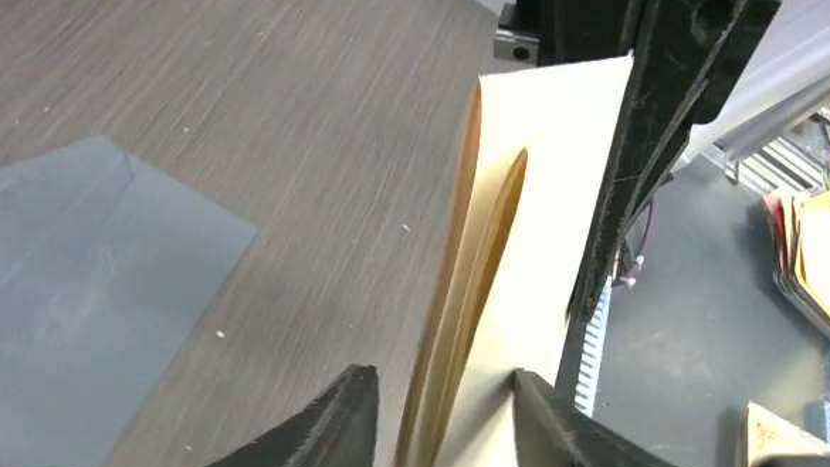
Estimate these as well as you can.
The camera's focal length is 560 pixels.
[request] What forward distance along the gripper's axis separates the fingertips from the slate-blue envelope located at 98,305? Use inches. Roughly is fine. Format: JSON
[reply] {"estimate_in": 6}
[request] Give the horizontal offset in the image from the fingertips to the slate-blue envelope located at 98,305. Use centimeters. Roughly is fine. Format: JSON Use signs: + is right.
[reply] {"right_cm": -23}
